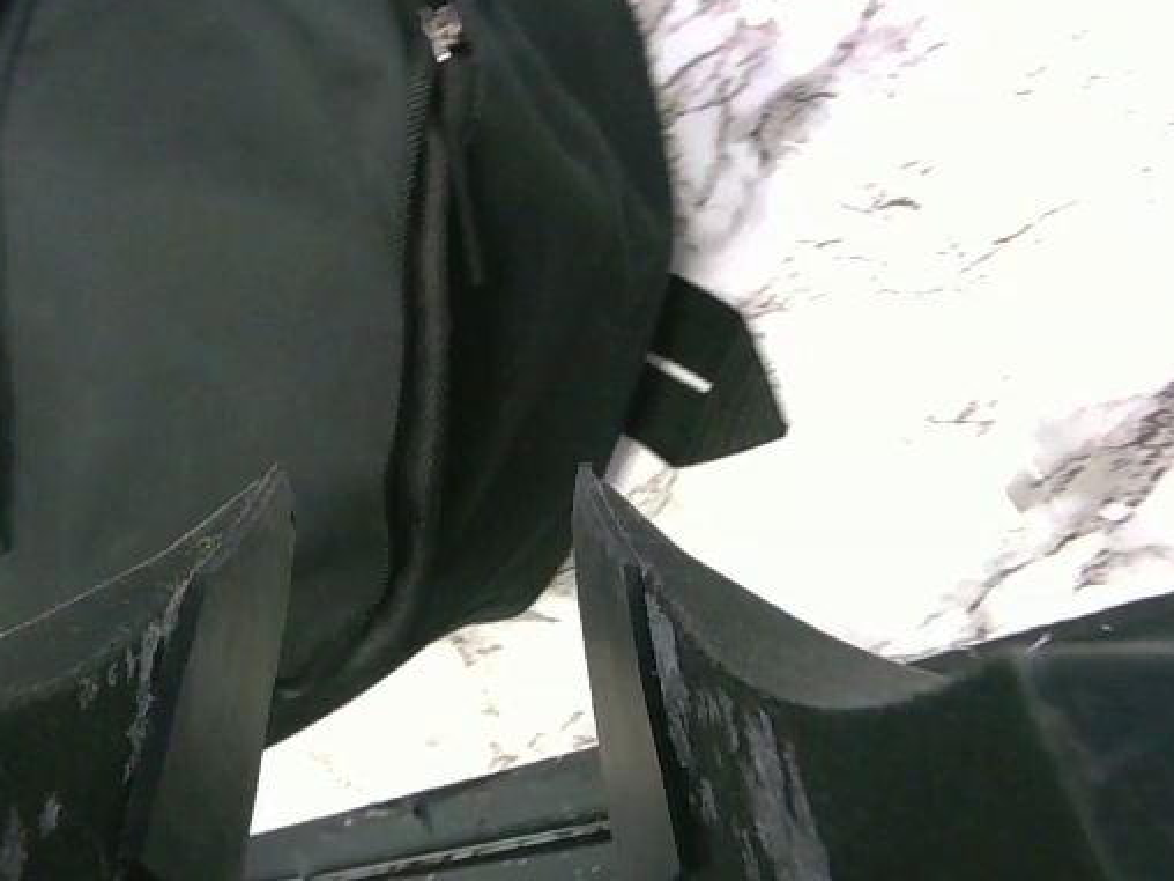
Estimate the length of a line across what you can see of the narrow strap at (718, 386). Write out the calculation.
True size ~ 5.0 cm
Opposite edges: (695, 463), (741, 315)
Size in the image = sqrt((741 - 695)**2 + (463 - 315)**2) = 155 px
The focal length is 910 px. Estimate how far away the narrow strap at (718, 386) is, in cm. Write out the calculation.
Distance = focal length * true size / size in the image = 910 * 5.0 / 155 = 29.4 cm
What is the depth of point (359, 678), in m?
0.251
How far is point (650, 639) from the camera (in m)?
0.091
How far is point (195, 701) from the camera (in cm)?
9.7
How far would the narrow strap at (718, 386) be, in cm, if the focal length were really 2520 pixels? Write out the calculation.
Distance = focal length * true size / size in the image = 2520 * 5.0 / 155 = 81.3 cm
